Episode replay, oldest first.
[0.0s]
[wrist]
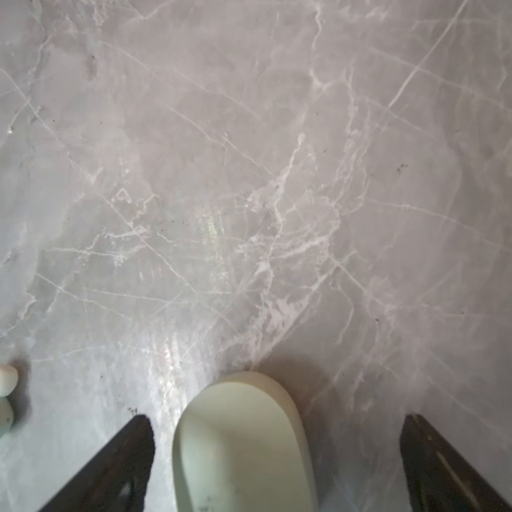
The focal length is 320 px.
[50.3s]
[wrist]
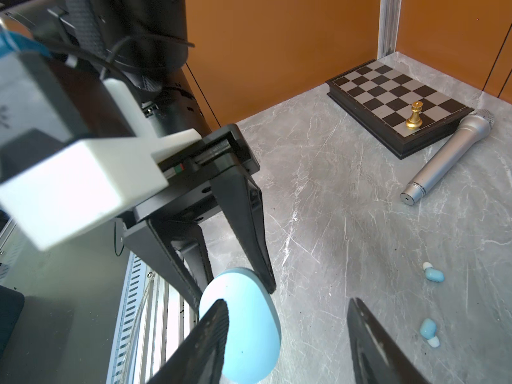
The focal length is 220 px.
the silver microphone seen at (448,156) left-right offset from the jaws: Right by 28.5 cm.
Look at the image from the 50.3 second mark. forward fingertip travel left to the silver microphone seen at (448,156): 29.1 cm.
